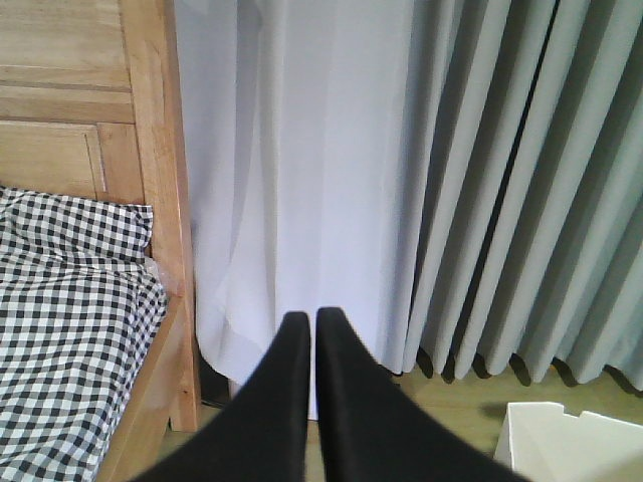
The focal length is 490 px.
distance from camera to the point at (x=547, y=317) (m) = 1.28
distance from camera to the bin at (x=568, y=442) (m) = 0.97
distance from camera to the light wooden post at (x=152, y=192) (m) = 0.88
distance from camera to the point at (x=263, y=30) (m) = 0.85
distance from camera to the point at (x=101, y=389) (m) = 0.63
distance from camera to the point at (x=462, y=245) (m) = 1.18
